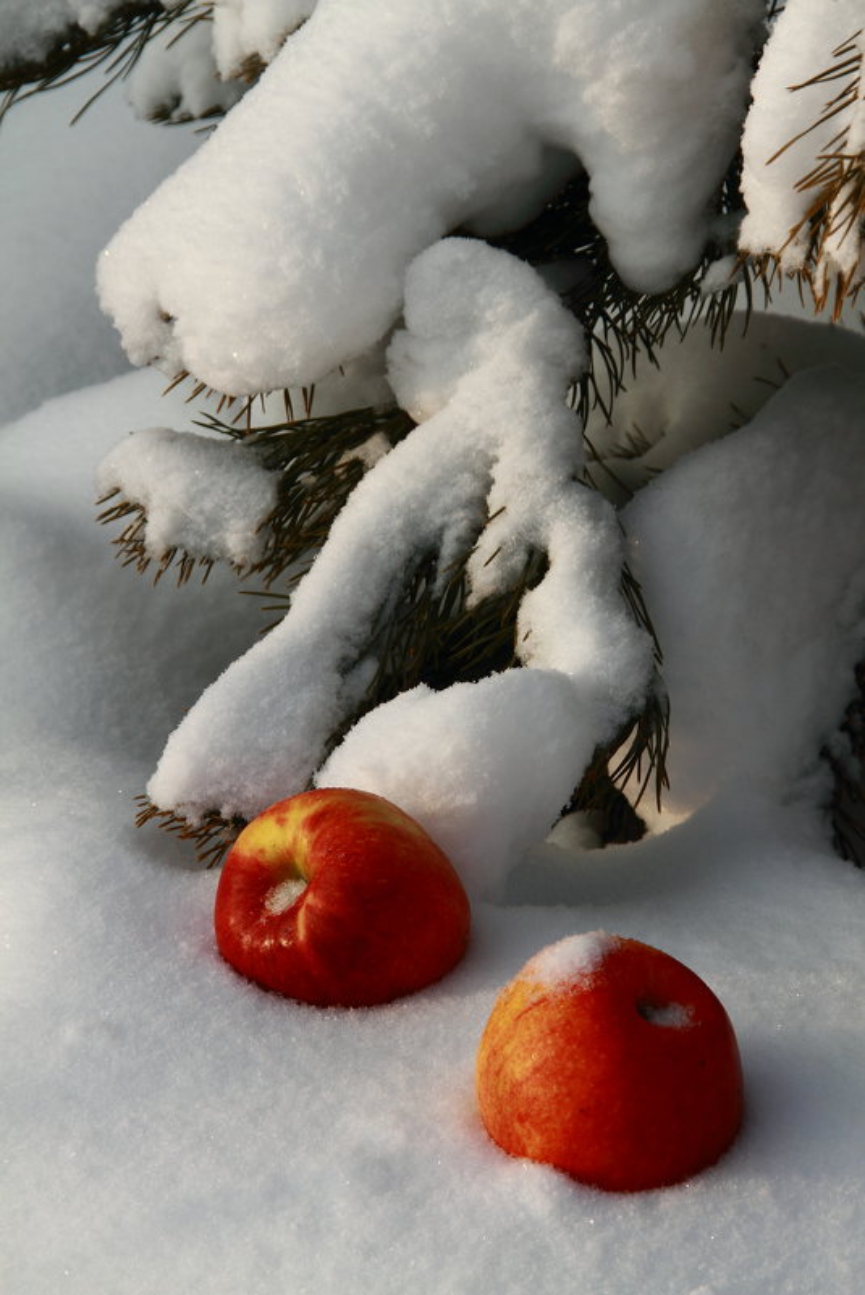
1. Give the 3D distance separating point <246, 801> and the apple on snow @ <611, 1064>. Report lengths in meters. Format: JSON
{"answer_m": 0.178}
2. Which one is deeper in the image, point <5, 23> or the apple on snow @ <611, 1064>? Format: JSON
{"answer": "point <5, 23>"}
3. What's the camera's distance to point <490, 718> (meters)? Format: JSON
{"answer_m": 0.680}
